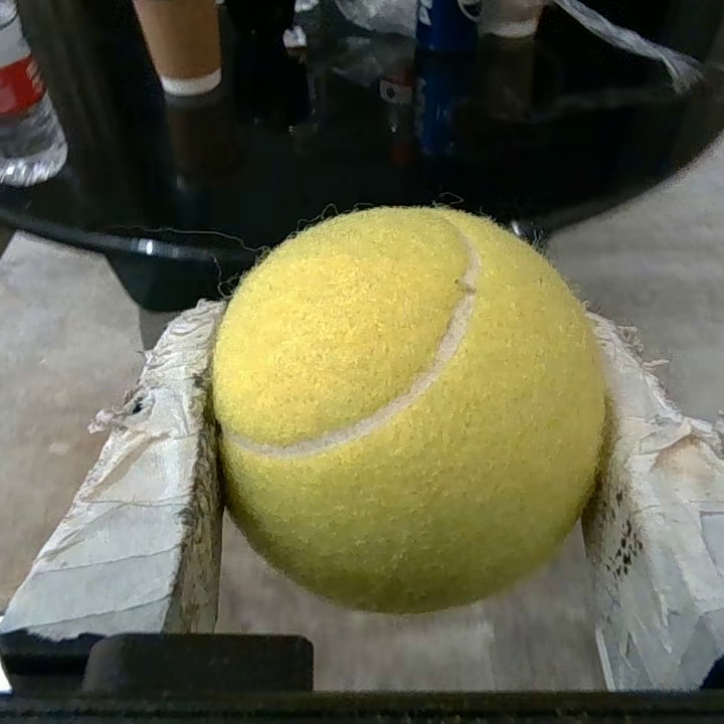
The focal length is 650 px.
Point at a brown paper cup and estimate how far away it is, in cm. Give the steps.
Location: (192, 51)
Endpoints: (148, 49), (218, 44)
Span in the image = sqrt((218 - 148)**2 + (49 - 44)**2) = 70 px
Actual span ~ 6.6 cm
Depth = focal length * actual span / span in the image = 650 * 6.6 / 70 = 61.3 cm
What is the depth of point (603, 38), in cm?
62.8
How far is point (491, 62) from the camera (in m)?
0.656
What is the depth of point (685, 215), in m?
1.175
